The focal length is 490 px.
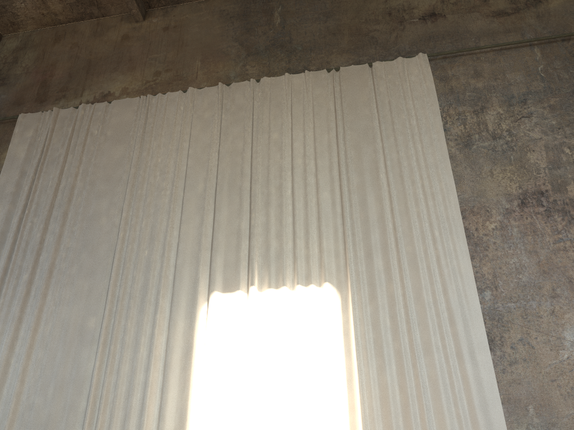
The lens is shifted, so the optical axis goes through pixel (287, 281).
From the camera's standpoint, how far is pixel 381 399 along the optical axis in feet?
19.4

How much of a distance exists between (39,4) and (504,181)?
33.3ft

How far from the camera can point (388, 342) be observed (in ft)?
20.4

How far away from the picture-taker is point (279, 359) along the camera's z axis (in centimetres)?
634

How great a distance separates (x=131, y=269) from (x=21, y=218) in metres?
2.42

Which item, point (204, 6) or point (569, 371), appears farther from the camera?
point (204, 6)

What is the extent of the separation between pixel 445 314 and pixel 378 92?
4121 mm

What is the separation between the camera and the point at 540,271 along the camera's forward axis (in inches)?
255

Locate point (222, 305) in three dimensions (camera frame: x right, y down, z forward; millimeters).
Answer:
(-900, 340, 6851)

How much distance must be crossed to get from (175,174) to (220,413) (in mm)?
4025

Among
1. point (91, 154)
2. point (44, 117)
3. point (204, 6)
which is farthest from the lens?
point (204, 6)

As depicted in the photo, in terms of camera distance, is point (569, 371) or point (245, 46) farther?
point (245, 46)

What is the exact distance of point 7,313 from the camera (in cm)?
744

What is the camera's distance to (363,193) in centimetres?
730

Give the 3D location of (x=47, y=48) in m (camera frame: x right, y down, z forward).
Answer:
(-5.17, -5.05, 10.66)

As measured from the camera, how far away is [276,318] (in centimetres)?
663

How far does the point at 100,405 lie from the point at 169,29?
785 centimetres

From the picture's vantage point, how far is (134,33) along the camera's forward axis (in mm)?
10379

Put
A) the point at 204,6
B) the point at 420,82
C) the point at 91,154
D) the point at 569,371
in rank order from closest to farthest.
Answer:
1. the point at 569,371
2. the point at 420,82
3. the point at 91,154
4. the point at 204,6

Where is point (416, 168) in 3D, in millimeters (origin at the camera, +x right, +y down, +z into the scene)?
(1944, -1699, 7381)

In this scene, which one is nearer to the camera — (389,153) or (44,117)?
(389,153)

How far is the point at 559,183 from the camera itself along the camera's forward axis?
702 centimetres

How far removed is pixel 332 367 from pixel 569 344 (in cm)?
288
